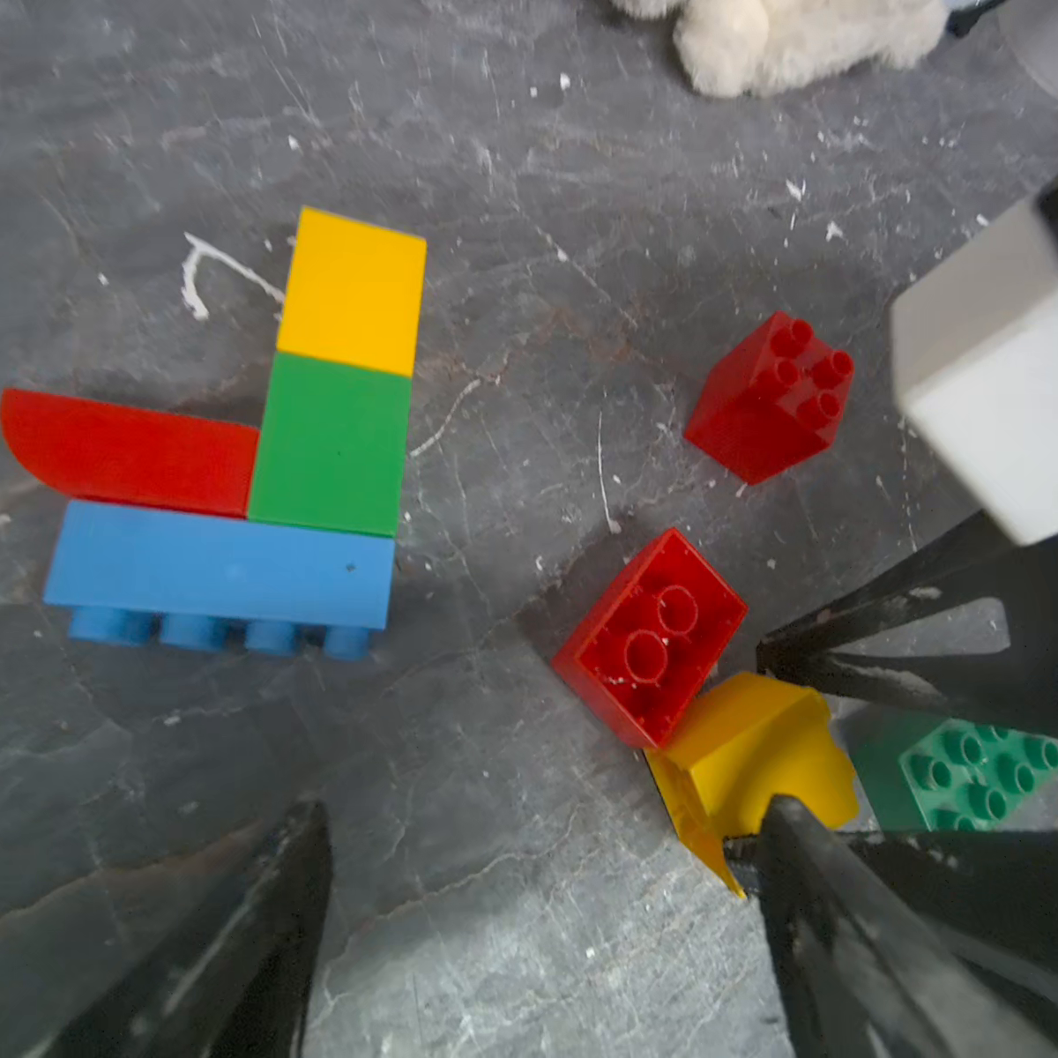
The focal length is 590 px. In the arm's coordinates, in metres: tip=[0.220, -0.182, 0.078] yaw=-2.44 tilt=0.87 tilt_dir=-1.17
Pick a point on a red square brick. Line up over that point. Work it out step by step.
Red square brick: at (770, 404)
Where the gripper would land: (460, 801)
Error right in the image ≈ 0.081 m
Error up in the image ≈ 0.102 m
Image right, in the arm's axes = (cos(yaw), sin(yaw)) = (cos(-2.44), sin(-2.44)) = (-0.764, -0.645)
Image up, in the arm's axes = (-sin(yaw), cos(yaw)) = (0.645, -0.764)
Move = error right × image right + error up × image up = 0.081 × (-0.764, -0.645) + 0.102 × (0.645, -0.764) = (0.004, -0.130) m
Target = tip + move = (0.220, -0.182) + (0.004, -0.130) = (0.224, -0.312) m
Length of the move = √(0.004² + (-0.130)²) = 0.130 m
Already lined up (within 0.02 m)? 0.130 ≥ 0.02, so no
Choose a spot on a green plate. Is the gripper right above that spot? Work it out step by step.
Green plate: at (971, 770)
Where the gripper would land: (460, 801)
Error right in the image ≈ 0.158 m
Error up in the image ≈ 0.004 m
Image right, in the arm's axes = (cos(yaw), sin(yaw)) = (cos(-2.44), sin(-2.44)) = (-0.764, -0.645)
Image up, in the arm's axes = (-sin(yaw), cos(yaw)) = (0.645, -0.764)
Move = error right × image right + error up × image up = 0.158 × (-0.764, -0.645) + 0.004 × (0.645, -0.764) = (-0.118, -0.105) m
Target = tip + move = (0.220, -0.182) + (-0.118, -0.105) = (0.102, -0.287) m
Length of the move = √((-0.118)² + (-0.105)²) = 0.158 m
Lined up (within 0.02 m)? 0.158 ≥ 0.02, so no
